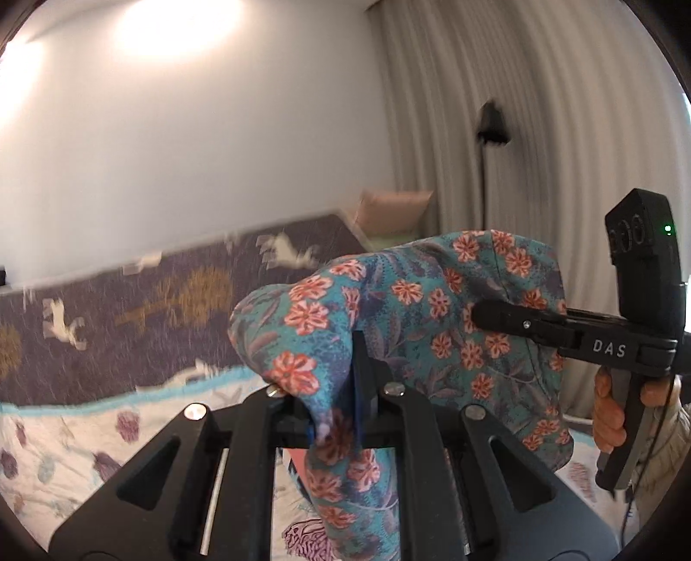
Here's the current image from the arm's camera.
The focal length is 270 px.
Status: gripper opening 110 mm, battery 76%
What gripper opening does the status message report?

110 mm

Length of the straight line joining point column 186, row 272 and the white wall at column 194, row 150?

Around 0.485m.

what is distance of point column 286, row 146 to the camera

Around 1.071m.

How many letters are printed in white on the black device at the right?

Three

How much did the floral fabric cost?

Can't tell from the photo

Judging from the image, how far is point column 456, row 418 from the dark patterned blanket at column 143, row 301?

Around 0.967m.

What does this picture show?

Two black grippers, one of them held by a person's hand, are holding up a teal fabric with coral flowers in front of patterned bedding, a pale wall and a curtain.

